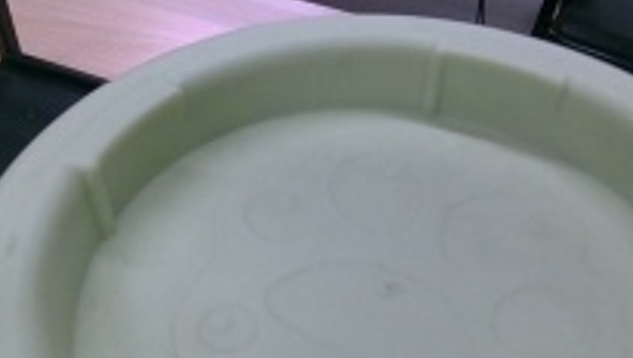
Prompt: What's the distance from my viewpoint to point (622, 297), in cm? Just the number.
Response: 8.7

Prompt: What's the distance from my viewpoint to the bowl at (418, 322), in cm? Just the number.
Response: 8.3

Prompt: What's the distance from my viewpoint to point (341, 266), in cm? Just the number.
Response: 8.9

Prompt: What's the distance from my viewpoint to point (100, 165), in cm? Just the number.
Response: 8.7

